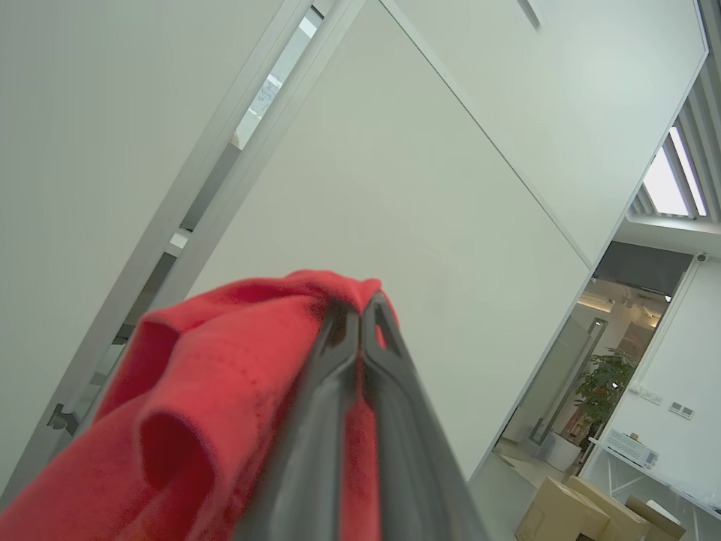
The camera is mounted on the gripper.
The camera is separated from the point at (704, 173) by 240.9 centimeters.
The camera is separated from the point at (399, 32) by 61.2 centimeters.
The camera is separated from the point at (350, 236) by 66.3 centimeters.
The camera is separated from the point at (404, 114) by 65.9 centimeters.
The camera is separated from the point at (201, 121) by 48.6 centimeters.
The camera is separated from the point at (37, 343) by 45.1 centimeters.
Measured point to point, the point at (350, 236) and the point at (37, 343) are 48.0 centimeters apart.
